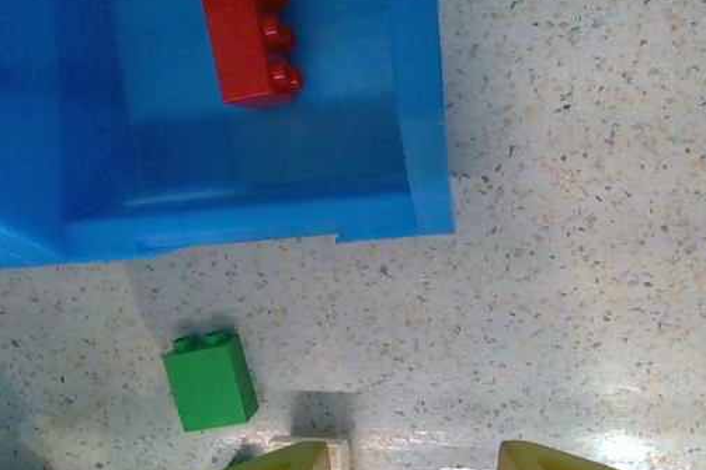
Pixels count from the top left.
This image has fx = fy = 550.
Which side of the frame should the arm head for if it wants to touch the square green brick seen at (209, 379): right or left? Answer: Left
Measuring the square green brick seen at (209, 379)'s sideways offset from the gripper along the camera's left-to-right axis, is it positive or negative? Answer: Negative
